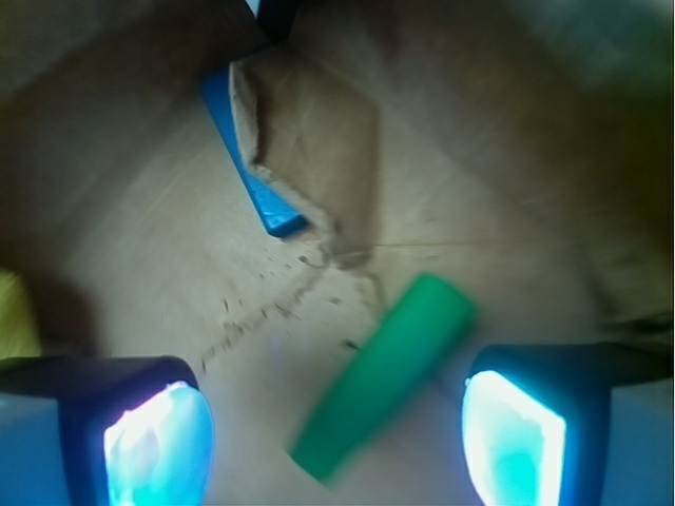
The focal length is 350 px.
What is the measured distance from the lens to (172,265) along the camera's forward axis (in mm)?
132

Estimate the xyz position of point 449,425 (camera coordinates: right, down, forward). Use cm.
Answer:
(4.1, 5.3, 10.7)

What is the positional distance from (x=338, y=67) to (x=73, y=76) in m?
0.09

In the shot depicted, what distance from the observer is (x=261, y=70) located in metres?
0.11

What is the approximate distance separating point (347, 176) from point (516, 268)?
0.06 m

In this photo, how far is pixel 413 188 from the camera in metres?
0.12

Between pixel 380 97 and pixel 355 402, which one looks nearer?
pixel 355 402

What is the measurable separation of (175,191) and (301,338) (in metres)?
0.08

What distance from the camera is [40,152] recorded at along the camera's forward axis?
0.382ft

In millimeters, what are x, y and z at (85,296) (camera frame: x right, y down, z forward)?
(-95, 16, 137)

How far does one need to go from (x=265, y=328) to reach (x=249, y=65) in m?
0.09

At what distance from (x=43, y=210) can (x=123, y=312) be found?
0.05 meters

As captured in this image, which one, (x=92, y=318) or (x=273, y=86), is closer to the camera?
(x=273, y=86)

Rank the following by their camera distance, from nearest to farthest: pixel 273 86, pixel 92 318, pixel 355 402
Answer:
pixel 355 402
pixel 273 86
pixel 92 318

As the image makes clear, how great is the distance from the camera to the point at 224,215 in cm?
13.1

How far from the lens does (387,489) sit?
0.351 ft

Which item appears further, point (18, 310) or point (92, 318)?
point (92, 318)

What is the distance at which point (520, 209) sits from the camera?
0.368 feet

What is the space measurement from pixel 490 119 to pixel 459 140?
0.01 metres

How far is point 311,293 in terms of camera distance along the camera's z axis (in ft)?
0.40

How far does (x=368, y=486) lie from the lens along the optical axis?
108 millimetres

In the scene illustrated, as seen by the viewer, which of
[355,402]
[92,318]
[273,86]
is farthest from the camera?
[92,318]

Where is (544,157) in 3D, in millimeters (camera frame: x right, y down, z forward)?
(70, -31, 105)
